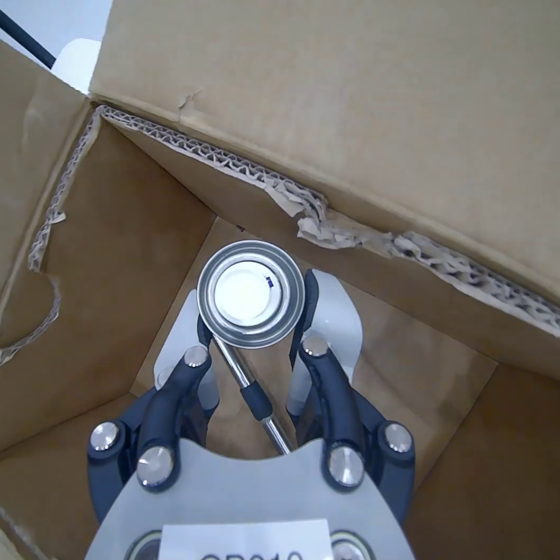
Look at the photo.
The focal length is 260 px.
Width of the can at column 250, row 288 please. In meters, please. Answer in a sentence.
For the can at column 250, row 288, the width is 0.04 m.
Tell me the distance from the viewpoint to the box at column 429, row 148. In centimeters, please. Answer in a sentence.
In this image, the depth of the box at column 429, row 148 is roughly 8 cm.
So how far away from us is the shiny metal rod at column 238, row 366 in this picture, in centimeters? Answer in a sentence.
The camera is separated from the shiny metal rod at column 238, row 366 by 24 cm.
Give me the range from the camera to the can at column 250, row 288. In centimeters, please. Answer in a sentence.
The range from the camera to the can at column 250, row 288 is 10 cm.
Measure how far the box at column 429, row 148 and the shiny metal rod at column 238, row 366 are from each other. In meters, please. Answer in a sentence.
The vector from the box at column 429, row 148 to the shiny metal rod at column 238, row 366 has a length of 0.22 m.
